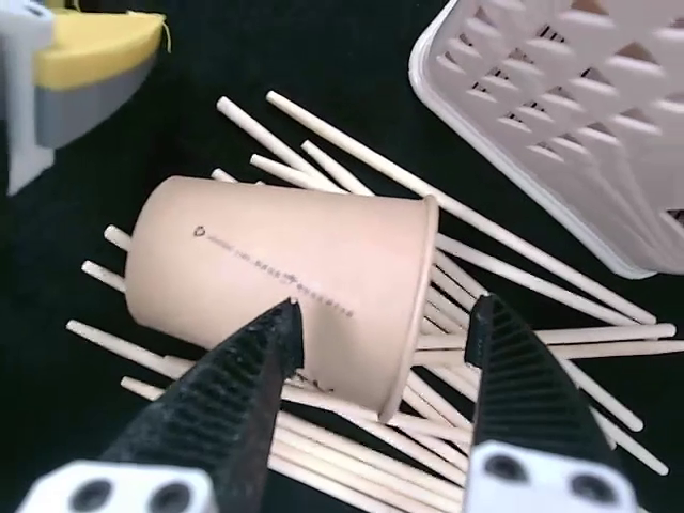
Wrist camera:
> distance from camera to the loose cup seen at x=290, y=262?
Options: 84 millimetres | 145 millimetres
145 millimetres
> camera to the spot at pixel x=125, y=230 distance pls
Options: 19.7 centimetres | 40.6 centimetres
19.7 centimetres
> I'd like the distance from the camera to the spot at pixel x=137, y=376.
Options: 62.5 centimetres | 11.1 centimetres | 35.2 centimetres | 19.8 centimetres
19.8 centimetres
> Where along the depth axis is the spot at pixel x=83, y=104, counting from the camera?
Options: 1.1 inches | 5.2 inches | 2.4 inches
5.2 inches
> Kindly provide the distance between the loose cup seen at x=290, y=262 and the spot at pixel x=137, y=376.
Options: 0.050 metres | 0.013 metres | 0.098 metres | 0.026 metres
0.098 metres
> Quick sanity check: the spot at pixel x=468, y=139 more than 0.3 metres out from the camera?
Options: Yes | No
No
